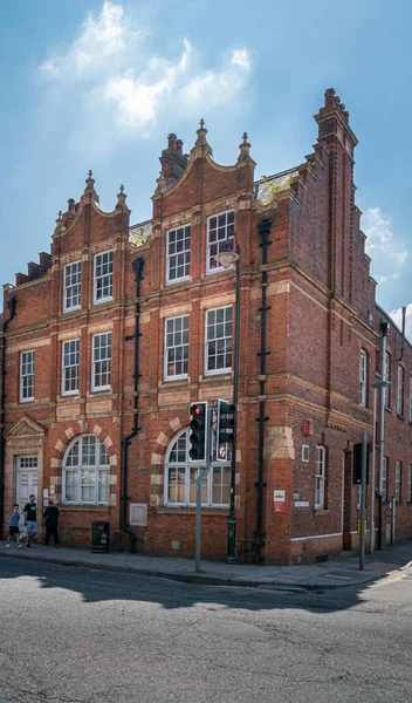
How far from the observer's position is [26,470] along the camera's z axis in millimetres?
25672

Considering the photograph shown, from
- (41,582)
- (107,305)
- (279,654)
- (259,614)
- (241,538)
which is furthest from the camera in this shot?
(107,305)

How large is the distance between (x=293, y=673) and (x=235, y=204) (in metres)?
14.9

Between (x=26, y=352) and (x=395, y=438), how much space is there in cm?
1554

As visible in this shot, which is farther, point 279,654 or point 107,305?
point 107,305

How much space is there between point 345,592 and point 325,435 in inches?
287

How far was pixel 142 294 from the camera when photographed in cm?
2216

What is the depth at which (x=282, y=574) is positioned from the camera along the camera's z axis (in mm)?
15680

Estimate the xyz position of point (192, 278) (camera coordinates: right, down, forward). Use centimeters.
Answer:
(-41, -225, 2064)

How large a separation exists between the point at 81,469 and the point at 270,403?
833 cm

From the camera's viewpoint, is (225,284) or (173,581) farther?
(225,284)

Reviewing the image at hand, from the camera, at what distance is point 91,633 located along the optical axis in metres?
8.81

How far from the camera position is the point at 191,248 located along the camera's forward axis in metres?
20.9

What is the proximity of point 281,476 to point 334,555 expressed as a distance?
4.42m

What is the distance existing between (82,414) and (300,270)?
9.27 m

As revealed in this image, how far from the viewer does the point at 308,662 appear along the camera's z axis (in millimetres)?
7570

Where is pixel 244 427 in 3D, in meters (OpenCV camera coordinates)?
(1.06, 2.10, 18.66)

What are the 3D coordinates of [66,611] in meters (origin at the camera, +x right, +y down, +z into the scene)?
(-2.15, 3.99, 10.34)

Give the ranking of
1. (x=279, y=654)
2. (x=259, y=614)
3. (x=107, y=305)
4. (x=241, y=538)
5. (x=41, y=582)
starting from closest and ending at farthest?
1. (x=279, y=654)
2. (x=259, y=614)
3. (x=41, y=582)
4. (x=241, y=538)
5. (x=107, y=305)

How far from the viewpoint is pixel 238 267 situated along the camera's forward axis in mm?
17766

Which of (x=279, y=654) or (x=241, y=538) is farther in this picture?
(x=241, y=538)

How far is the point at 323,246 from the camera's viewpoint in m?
21.3

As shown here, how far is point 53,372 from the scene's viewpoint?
24734mm
